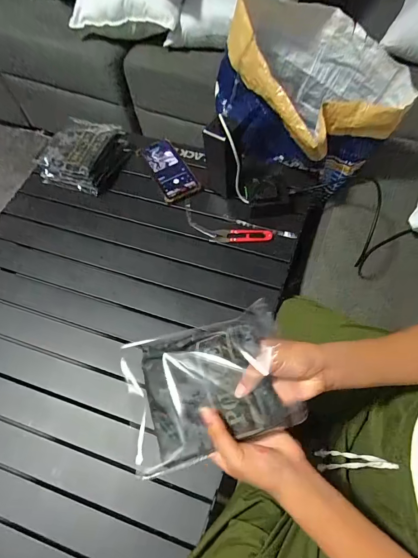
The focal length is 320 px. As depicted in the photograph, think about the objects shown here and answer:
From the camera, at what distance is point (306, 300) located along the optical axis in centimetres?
59.1

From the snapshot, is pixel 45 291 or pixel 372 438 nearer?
pixel 372 438

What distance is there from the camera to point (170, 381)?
327 millimetres

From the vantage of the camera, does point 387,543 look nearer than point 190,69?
Yes

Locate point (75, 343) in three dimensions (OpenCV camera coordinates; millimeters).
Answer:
(-222, 119, 548)

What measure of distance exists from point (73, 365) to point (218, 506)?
0.317 m

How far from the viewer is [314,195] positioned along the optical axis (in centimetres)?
67.2

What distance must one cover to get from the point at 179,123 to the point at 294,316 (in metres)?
0.864

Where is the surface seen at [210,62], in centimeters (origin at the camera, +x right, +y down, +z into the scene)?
(1.2, -60.8, 105.8)

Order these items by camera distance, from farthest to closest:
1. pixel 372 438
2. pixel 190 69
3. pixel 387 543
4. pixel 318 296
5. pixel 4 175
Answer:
pixel 4 175 > pixel 190 69 > pixel 318 296 > pixel 372 438 > pixel 387 543

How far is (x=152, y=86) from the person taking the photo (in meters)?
1.078

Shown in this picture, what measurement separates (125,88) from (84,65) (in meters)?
0.148

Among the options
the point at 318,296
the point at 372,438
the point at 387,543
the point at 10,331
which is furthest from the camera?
the point at 318,296

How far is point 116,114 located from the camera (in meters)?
1.245

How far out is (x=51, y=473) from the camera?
17.07 inches

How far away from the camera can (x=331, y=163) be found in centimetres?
69.0

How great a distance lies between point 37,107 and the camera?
1.408m

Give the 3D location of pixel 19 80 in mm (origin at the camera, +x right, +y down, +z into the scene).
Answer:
(-673, -681, 1332)

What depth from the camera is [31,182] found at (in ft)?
2.497

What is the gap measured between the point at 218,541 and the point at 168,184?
0.625m

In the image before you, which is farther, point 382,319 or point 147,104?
point 147,104

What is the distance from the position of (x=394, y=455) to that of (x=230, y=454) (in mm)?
203

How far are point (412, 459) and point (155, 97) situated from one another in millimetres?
1153
